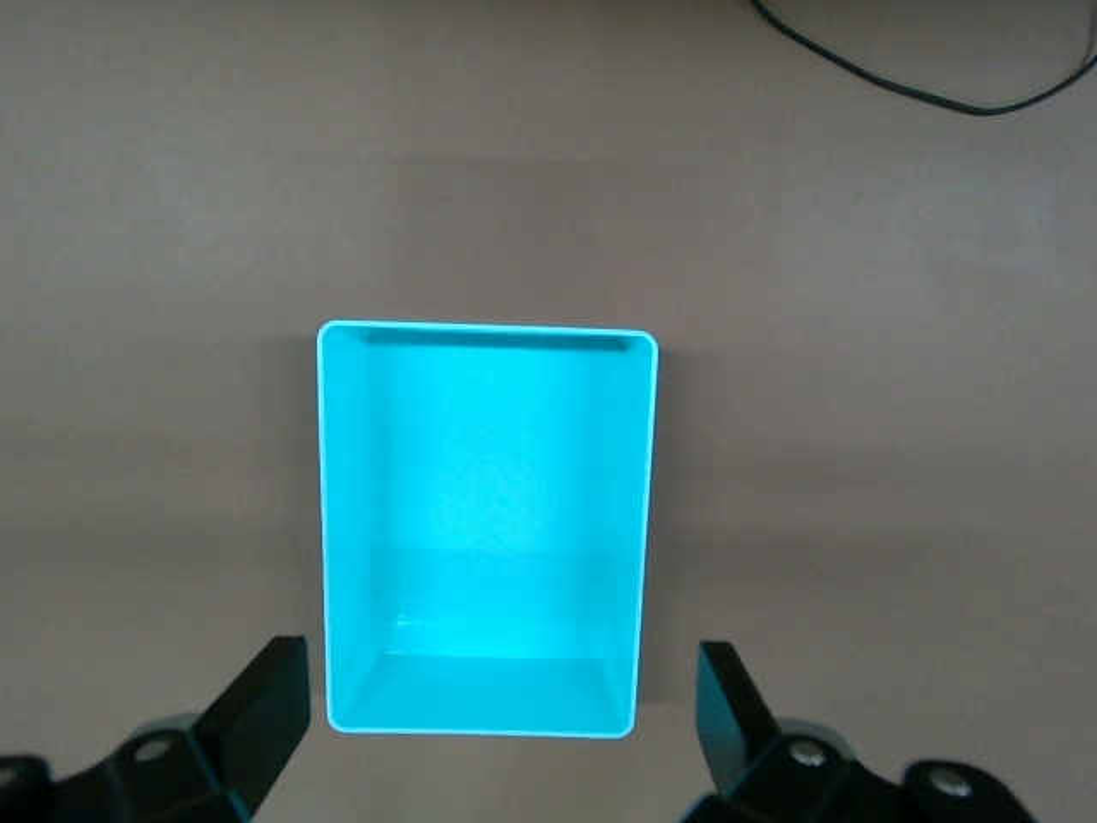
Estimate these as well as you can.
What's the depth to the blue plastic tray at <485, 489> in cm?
57.9 centimeters
